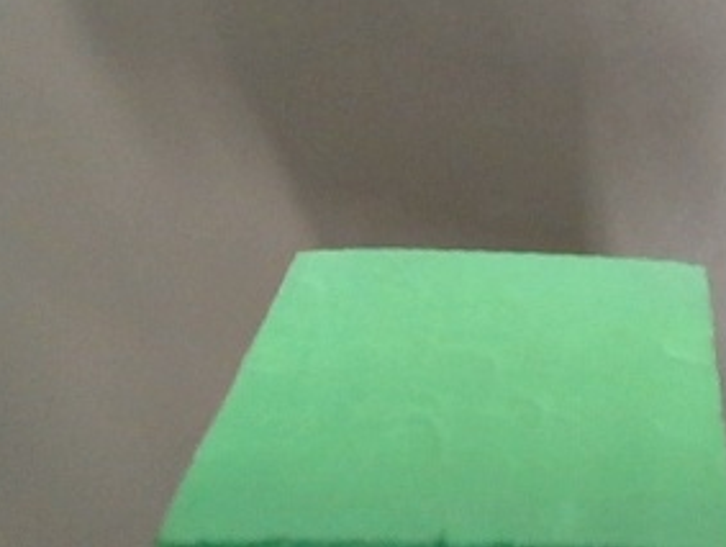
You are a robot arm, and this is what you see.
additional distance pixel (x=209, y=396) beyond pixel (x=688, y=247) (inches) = 2.5
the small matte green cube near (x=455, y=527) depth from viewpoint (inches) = 4.1
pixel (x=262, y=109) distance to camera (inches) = 9.0
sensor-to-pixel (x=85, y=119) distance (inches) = 9.8
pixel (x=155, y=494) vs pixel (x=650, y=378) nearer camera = pixel (x=650, y=378)
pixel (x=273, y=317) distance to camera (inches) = 5.5
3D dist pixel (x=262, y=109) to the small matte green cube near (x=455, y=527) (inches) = 5.6
